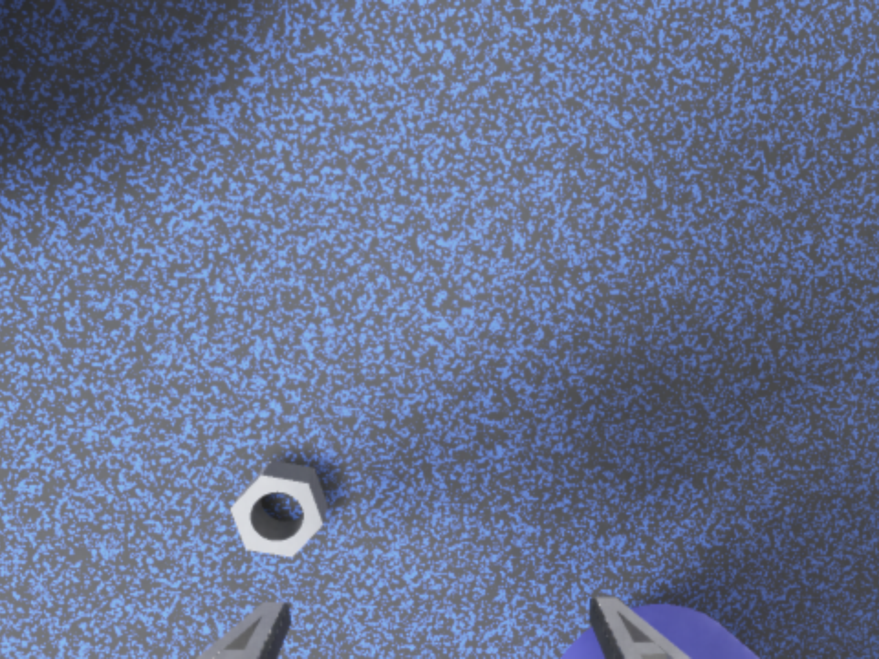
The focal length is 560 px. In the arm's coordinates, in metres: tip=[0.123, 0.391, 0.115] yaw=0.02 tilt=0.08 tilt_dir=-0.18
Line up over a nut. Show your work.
Nut: pixel (270, 528)
Spot straight below the gripper: (430, 522)
Error right in the picture ≈ -0.041 m
Error up in the picture ≈ 0.003 m
Picture right, in the arm's axes = (cos(yaw), sin(yaw)) = (cos(0.02), sin(0.02)) = (1.000, 0.020)
Picture up, in the arm's axes = (-sin(yaw), cos(yaw)) = (-0.020, 1.000)
Move = error right × picture right + error up × picture up = -0.041 × (1.000, 0.020) + 0.003 × (-0.020, 1.000) = (-0.041, 0.002) m
New position = tip + move = (0.123, 0.391) + (-0.041, 0.002) = (0.082, 0.393) m
Length of the move = √((-0.041)² + 0.002²) = 0.041 m
Already lined up (within 0.02 m)? 0.041 ≥ 0.02, so no
